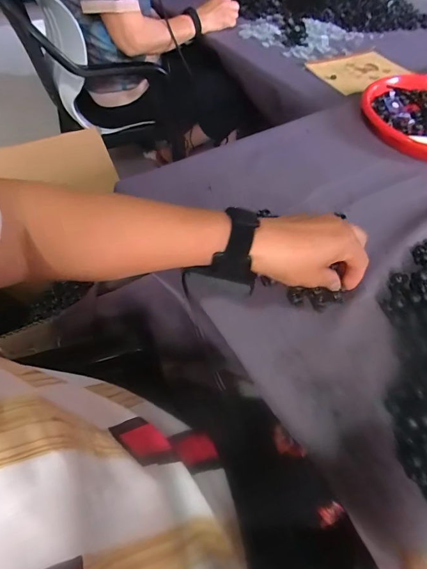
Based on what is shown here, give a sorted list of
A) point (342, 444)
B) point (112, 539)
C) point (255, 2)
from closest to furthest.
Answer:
point (112, 539) → point (342, 444) → point (255, 2)

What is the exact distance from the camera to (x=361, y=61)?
865 mm

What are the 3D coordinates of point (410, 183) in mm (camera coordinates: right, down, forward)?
(302, -155, 548)

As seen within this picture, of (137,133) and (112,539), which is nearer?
(112,539)

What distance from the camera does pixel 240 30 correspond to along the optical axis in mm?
955

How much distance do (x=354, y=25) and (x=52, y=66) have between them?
82.0 centimetres

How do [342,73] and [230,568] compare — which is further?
[342,73]

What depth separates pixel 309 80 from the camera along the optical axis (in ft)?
2.656

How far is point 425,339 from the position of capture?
0.372m

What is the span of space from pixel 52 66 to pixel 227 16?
0.466 m

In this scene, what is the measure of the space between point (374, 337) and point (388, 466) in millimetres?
124

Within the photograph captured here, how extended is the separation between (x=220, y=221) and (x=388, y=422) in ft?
0.790

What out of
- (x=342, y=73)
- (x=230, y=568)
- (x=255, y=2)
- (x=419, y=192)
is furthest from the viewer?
(x=255, y=2)

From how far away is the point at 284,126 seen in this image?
0.605 m

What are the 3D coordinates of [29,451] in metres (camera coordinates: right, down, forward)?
(-0.084, 0.076, 0.162)

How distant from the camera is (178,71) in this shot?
0.950 m

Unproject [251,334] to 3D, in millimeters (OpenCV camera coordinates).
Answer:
(41, 55, 389)

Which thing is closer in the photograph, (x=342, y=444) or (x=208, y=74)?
(x=342, y=444)

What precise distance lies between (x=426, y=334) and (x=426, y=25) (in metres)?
1.107

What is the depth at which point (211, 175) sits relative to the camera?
1.733 feet

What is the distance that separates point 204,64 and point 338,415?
0.958m

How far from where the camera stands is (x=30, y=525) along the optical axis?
5.90 inches

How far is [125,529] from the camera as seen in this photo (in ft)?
0.750
